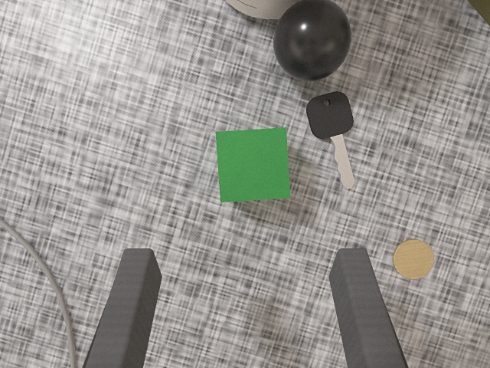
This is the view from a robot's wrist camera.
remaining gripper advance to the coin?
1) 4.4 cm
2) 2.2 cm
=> 1)
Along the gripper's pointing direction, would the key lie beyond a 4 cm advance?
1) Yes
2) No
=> 1)
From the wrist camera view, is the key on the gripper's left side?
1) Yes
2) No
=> 2)
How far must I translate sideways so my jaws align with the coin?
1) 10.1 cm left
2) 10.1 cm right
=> 2)
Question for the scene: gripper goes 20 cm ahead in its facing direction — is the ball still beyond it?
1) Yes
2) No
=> 2)
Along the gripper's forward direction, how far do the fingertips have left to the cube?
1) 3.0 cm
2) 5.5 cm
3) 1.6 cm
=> 2)
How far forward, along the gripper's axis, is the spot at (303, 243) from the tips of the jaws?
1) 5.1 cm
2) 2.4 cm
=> 1)
